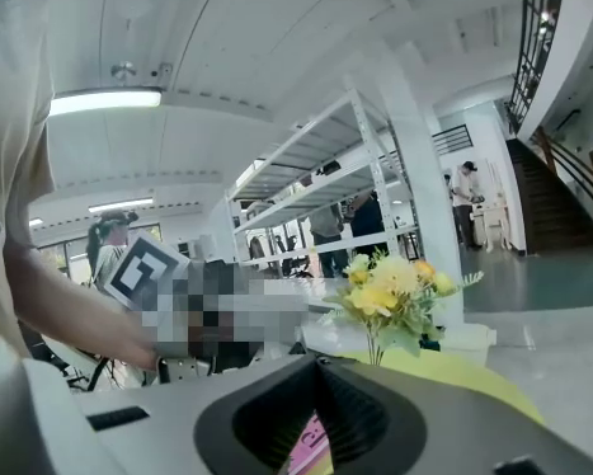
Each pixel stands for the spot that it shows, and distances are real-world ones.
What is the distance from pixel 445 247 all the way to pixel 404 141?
78.8cm

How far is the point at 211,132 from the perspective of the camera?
2556 millimetres

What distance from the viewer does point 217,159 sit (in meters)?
3.346

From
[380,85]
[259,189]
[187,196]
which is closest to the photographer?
[380,85]

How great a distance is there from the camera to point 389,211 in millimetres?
915

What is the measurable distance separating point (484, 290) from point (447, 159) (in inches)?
218.65

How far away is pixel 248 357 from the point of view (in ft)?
0.632

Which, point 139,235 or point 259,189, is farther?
point 259,189

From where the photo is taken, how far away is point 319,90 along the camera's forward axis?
183.2 cm

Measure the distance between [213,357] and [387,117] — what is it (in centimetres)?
170.1

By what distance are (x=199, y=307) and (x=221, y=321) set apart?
0.91 inches

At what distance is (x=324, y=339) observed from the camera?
5.250 feet

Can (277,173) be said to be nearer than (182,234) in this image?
Yes

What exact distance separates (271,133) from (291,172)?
0.998m

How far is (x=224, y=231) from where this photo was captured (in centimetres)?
579.6

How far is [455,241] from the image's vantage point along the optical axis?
1039 millimetres

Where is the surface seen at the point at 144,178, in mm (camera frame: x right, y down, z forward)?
(-2762, -1116, 3012)

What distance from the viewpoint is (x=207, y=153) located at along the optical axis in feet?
9.978

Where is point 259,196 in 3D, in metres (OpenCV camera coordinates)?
(-0.501, -0.563, 2.607)

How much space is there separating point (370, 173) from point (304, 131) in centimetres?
54.9

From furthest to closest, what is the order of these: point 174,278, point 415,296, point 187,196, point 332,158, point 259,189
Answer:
point 187,196
point 259,189
point 332,158
point 415,296
point 174,278

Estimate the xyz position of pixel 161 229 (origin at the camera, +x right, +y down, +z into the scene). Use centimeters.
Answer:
(-370.6, -29.1, 481.5)

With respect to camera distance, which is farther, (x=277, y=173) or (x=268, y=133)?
(x=268, y=133)
